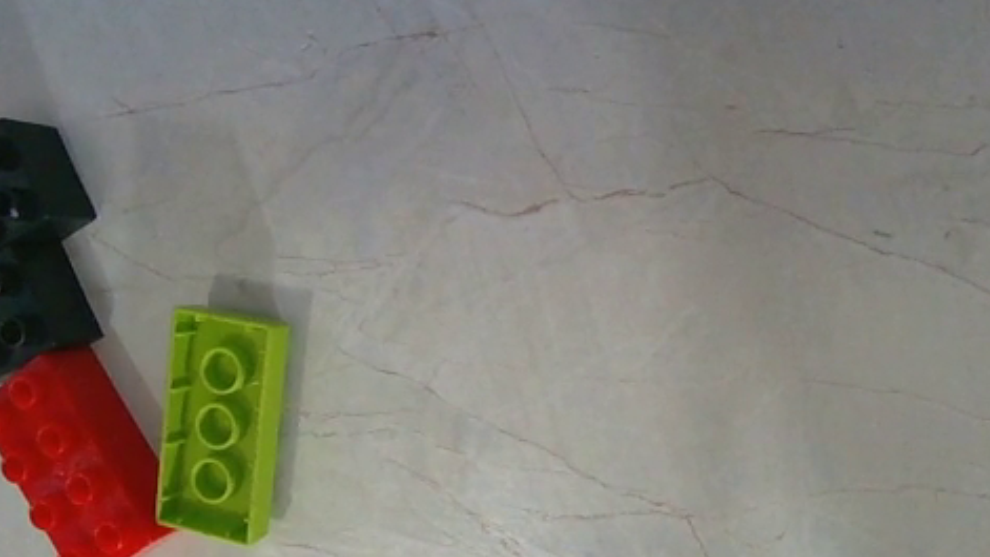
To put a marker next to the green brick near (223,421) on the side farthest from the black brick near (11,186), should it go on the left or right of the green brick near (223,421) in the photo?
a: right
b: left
a
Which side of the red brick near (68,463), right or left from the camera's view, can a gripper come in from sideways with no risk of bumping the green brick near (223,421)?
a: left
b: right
a
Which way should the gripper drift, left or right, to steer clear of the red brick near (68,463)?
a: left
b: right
b
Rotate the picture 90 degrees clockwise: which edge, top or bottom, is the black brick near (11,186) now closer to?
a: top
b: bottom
a
